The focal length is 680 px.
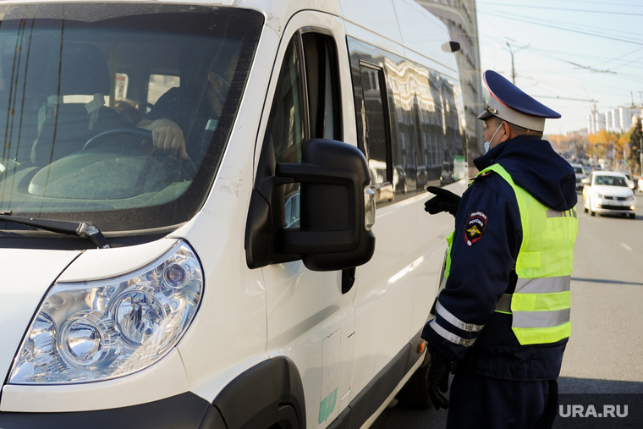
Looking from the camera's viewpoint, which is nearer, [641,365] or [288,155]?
[288,155]

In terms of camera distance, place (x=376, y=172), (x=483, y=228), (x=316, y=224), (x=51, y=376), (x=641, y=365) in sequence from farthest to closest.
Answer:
(x=641, y=365) → (x=376, y=172) → (x=483, y=228) → (x=316, y=224) → (x=51, y=376)

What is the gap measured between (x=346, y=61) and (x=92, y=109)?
1106 millimetres

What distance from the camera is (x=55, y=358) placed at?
5.35 feet

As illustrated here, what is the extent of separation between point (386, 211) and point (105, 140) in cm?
158

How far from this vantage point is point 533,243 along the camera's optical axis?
8.65ft

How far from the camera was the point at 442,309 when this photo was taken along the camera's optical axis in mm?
2623

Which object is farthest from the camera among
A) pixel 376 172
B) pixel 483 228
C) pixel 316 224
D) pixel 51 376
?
pixel 376 172

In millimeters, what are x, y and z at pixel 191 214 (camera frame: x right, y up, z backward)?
(-361, 0, -1886)

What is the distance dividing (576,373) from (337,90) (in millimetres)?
4303

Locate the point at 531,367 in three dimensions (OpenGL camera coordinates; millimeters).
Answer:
(827, -602, -2670)

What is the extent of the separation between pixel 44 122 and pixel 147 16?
50 cm

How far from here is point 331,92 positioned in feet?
9.09

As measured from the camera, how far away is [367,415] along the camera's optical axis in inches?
131

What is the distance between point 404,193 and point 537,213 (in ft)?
4.02

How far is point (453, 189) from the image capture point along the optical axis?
211 inches

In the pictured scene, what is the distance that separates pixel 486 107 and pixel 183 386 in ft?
5.90

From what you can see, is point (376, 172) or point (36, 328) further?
point (376, 172)

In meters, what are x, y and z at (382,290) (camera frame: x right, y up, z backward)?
(0.31, -0.39, -3.43)

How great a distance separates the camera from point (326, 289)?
2646 mm

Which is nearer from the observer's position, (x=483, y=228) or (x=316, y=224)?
(x=316, y=224)

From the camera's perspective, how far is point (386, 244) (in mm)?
3402

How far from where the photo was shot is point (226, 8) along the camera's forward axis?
7.50 ft
